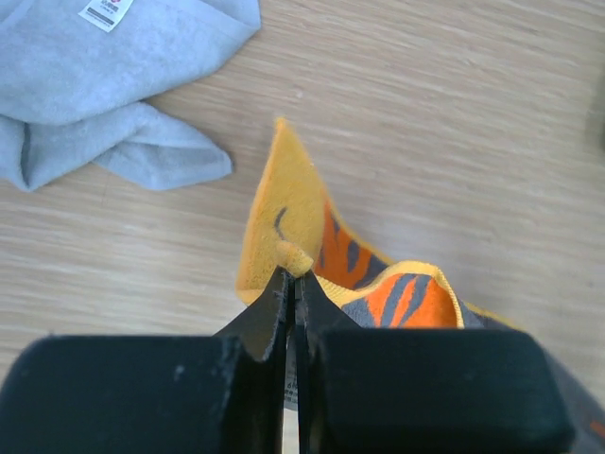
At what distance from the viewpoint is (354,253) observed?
0.38 m

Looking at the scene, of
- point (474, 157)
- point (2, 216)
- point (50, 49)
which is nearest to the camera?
point (50, 49)

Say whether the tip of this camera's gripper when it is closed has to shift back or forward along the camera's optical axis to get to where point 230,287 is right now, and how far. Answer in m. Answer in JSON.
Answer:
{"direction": "forward", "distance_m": 0.227}

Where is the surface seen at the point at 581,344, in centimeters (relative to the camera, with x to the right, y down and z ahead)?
(32.8, 13.6, 43.3)

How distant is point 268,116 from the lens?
1.214 feet

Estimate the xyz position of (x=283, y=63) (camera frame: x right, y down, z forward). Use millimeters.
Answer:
(-20, -165, 368)

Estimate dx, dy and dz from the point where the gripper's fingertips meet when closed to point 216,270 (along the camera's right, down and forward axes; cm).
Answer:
(-8.5, 2.4, 22.4)

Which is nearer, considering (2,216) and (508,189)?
(2,216)

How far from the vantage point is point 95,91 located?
314mm

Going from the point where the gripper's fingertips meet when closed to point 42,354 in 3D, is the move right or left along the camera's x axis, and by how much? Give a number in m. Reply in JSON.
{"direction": "left", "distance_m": 0.020}

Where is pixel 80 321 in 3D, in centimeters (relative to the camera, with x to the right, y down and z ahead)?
(-21.7, 9.0, 35.9)

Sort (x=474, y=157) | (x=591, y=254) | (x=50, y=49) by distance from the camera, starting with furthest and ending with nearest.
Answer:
(x=591, y=254) > (x=474, y=157) > (x=50, y=49)

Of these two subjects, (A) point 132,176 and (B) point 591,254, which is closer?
(A) point 132,176

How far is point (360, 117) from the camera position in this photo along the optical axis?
38.2 cm

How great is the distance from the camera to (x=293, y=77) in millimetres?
371

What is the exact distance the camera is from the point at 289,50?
36.8cm

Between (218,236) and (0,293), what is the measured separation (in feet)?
0.69

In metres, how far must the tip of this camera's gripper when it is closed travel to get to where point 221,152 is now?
0.24

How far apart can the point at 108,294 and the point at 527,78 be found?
0.49m

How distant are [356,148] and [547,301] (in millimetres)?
284

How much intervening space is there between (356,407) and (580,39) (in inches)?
20.98

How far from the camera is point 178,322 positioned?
0.37 metres

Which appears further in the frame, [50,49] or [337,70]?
[337,70]

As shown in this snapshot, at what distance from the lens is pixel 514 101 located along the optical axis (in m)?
0.40

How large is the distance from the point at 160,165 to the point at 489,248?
14.04 inches

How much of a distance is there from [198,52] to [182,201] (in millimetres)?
142

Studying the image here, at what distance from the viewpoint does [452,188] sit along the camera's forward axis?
40.0cm
